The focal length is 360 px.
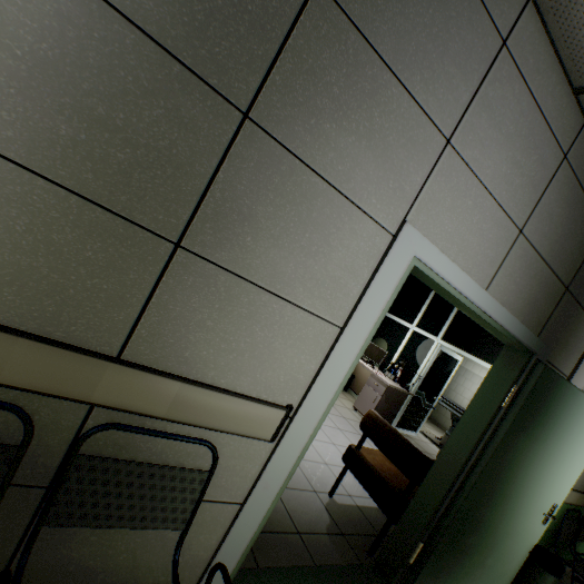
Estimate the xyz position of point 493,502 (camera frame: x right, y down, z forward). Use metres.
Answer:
(1.59, 1.66, 2.62)

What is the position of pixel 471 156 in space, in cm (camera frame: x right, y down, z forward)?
(86, -65, 170)

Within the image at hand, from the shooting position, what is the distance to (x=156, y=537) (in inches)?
60.4

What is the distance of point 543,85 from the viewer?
1769 millimetres

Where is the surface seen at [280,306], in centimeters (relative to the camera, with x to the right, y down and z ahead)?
(-4, 6, 148)

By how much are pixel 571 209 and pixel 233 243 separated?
2178 millimetres

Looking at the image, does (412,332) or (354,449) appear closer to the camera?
(354,449)

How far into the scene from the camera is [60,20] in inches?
38.8

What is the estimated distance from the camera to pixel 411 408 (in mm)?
6925

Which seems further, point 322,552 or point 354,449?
point 354,449

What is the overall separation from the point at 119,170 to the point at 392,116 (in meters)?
1.04

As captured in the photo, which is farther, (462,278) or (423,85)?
(462,278)

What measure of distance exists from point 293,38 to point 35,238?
1019mm

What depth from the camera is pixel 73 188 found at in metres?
1.09

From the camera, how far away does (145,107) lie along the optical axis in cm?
111

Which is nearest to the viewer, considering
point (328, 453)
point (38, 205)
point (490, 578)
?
point (38, 205)

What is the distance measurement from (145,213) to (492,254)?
70.3 inches

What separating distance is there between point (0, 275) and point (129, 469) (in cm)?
78

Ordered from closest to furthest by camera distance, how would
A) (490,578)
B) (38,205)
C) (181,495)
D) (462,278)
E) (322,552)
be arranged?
(38,205) < (181,495) < (462,278) < (322,552) < (490,578)

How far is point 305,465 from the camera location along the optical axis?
3756mm

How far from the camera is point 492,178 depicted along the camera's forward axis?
5.90 ft

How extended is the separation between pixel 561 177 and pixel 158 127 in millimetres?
2190

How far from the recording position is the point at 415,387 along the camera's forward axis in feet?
22.2
